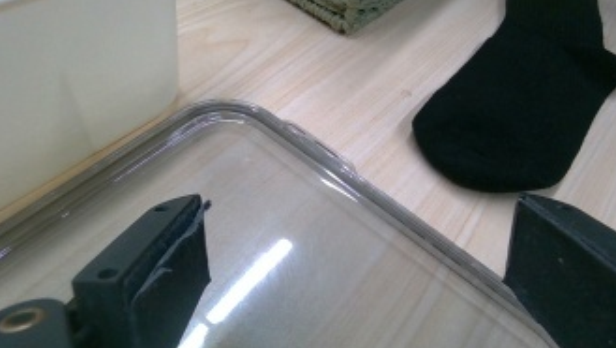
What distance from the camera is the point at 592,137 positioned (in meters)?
0.231

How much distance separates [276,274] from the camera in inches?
6.02

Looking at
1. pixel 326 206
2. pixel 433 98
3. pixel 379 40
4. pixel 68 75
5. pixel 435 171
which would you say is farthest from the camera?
pixel 379 40

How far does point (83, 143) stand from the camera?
0.159m

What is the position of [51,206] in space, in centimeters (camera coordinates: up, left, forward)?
(-1.2, 9.6, 15.3)

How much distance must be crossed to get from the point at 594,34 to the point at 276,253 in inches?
10.99

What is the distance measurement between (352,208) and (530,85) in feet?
0.480

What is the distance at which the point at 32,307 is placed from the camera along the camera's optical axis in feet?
0.208

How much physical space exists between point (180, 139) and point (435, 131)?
0.401 feet

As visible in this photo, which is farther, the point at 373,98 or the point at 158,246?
the point at 373,98

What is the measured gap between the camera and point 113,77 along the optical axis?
150 millimetres

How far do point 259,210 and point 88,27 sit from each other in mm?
86

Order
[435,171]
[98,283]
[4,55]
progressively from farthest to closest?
[435,171], [4,55], [98,283]

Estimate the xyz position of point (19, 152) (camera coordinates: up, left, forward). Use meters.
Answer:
(0.007, 0.096, 0.137)

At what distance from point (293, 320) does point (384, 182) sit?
0.078m

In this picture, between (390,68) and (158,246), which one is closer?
(158,246)

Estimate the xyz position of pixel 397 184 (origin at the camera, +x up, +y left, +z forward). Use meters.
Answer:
(-0.005, -0.042, 0.188)

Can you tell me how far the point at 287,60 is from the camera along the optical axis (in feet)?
0.741

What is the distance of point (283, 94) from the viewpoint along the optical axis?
0.210 metres

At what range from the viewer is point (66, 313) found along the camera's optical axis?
0.064 meters

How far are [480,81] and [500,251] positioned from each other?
0.350ft

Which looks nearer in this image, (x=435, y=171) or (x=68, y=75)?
(x=68, y=75)

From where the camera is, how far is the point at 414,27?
0.265 metres
